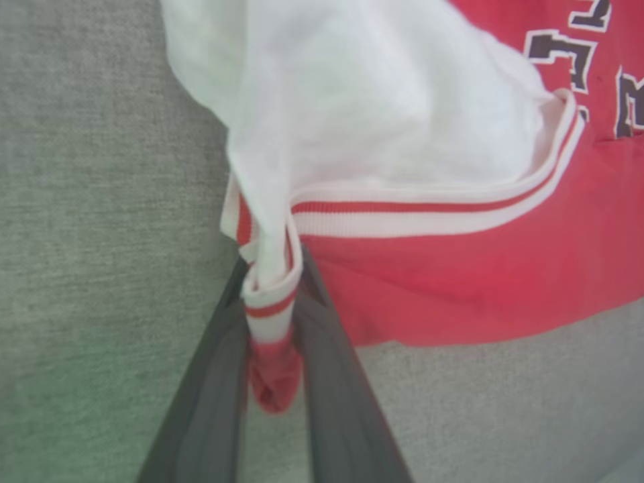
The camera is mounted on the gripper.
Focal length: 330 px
Camera-to-spot at pixel (153, 217) range?
Roughly 8.9 centimetres.

Quick one: how much further out is the spot at pixel (576, 444) than the spot at pixel (67, 137)?
Roughly 11.2 centimetres.

What distance separates the spot at pixel (116, 398) from the camera?
Roughly 8.7 centimetres.

At what distance from the camera does the spot at pixel (43, 211) appear?
Roughly 7.8 centimetres.

I'm wondering how far the spot at pixel (80, 241) is from the spot at pixel (43, 211).
Roughly 1.2 centimetres.

